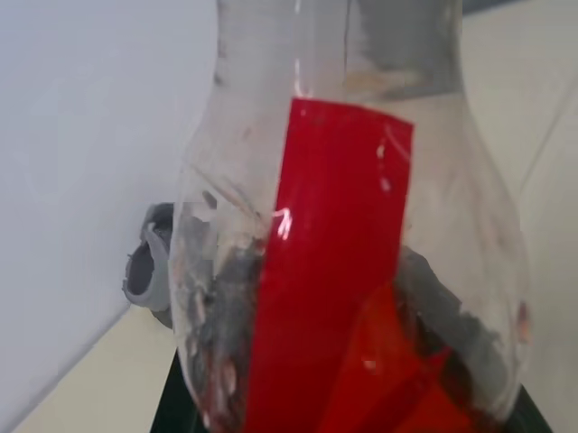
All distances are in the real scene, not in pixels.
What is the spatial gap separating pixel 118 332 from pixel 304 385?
515mm

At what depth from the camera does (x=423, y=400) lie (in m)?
0.06

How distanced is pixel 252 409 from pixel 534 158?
41.3 centimetres

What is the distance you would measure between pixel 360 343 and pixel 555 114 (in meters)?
0.47

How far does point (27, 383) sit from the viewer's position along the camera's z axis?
0.45 m

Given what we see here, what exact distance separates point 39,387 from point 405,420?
1.847ft

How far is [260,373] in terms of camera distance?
0.181ft

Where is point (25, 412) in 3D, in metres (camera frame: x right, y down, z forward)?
(-0.340, 0.252, 0.454)

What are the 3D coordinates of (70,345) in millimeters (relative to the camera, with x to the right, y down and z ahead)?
(-295, 172, 476)

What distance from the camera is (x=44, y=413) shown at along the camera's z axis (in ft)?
1.46

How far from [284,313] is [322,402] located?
1.7cm

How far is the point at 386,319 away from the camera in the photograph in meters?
0.06

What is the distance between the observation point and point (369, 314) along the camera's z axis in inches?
2.22

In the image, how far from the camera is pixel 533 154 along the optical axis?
36.9 centimetres

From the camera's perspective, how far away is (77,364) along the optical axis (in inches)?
19.15

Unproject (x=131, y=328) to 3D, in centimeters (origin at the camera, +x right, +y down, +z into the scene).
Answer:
(-21.7, 15.3, 48.7)

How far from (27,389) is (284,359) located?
55.6cm

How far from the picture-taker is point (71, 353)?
479 mm
